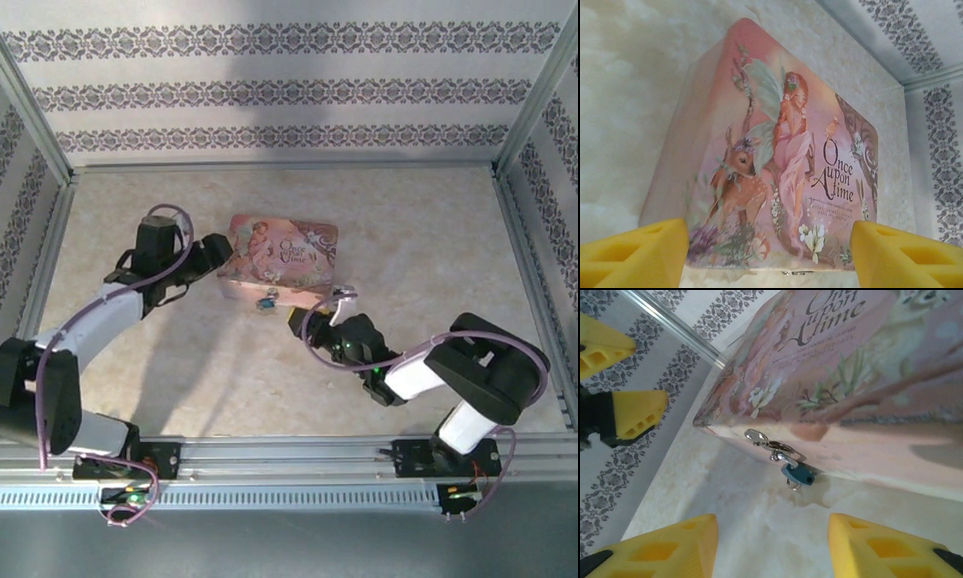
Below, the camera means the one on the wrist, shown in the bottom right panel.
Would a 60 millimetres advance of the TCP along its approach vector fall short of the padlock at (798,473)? Yes.
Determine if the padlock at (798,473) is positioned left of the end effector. No.
